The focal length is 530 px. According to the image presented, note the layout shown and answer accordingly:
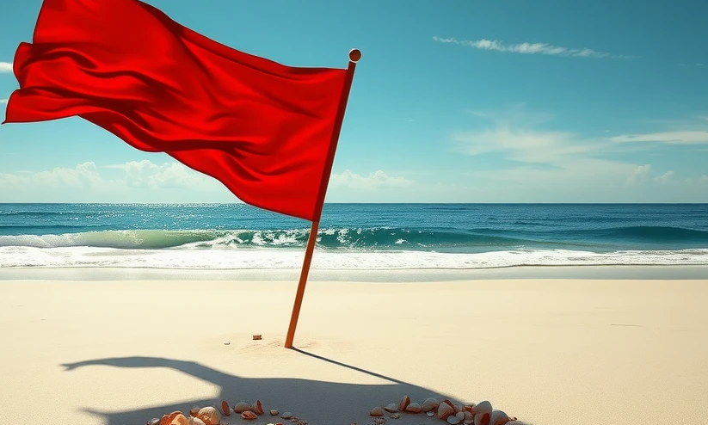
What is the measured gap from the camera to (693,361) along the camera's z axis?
4.92 metres

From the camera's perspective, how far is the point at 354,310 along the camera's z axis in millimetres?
7260

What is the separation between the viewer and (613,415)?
356 cm

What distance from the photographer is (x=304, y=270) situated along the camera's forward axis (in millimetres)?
4752

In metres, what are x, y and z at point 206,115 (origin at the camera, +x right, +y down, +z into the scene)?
(-1.30, -0.83, 4.56)

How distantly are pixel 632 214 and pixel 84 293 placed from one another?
62.0 metres

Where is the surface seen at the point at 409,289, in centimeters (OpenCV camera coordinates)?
(96, 139, 938)

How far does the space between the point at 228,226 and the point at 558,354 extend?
41358mm

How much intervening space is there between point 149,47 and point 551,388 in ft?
14.2

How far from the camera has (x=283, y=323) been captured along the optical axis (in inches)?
247

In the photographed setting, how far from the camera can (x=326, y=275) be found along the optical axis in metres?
12.1

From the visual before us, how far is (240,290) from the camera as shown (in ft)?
29.4

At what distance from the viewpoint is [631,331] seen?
20.2 feet

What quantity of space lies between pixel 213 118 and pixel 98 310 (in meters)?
3.89

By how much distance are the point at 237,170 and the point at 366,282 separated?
6.52 metres

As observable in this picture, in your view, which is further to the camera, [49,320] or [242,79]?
[49,320]

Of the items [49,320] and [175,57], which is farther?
[49,320]

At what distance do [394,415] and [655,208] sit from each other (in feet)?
301

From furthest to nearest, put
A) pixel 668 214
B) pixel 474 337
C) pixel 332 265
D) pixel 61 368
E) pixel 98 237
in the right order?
pixel 668 214 > pixel 98 237 > pixel 332 265 > pixel 474 337 > pixel 61 368

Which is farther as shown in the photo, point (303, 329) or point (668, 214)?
point (668, 214)

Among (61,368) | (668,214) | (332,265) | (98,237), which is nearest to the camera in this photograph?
(61,368)

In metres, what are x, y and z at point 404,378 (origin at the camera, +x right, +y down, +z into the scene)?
(0.41, 1.37, 4.27)

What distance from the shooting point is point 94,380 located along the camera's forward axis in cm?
395
